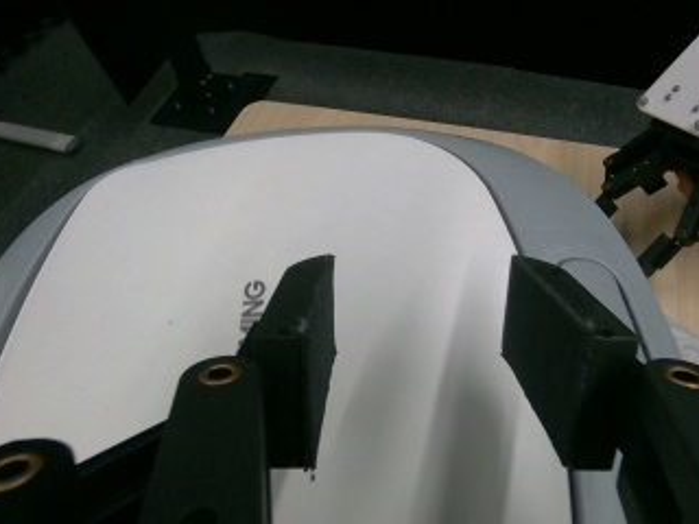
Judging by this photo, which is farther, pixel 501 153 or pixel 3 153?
pixel 3 153

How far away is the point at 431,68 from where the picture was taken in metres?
1.70

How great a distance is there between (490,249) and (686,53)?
277 mm

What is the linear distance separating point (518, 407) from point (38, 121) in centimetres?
214.6

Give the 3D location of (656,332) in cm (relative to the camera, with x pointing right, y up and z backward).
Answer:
(8.4, -1.9, -12.3)

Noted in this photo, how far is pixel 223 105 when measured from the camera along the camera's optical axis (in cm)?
169.8

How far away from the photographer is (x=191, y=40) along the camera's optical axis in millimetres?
1581

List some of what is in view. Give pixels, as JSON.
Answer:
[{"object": "lid", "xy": [191, 271]}]

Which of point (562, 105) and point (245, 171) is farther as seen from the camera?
point (562, 105)

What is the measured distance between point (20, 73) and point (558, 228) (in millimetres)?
2483

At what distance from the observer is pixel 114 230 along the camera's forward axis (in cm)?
16.9

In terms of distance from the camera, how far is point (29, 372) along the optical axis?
14.1 cm

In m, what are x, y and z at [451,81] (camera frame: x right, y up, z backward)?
(0.357, 0.631, -1.638)

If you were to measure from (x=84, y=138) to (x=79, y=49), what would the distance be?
25.30 inches

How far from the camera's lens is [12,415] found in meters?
0.13

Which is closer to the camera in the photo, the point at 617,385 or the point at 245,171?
the point at 617,385

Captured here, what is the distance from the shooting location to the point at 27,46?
2.15 meters

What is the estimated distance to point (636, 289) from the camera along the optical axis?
13.1 centimetres
